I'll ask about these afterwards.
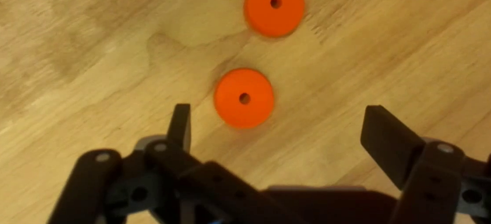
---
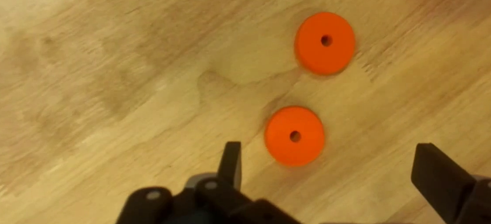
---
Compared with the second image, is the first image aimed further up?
no
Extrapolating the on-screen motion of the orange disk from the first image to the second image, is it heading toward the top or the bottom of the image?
the bottom
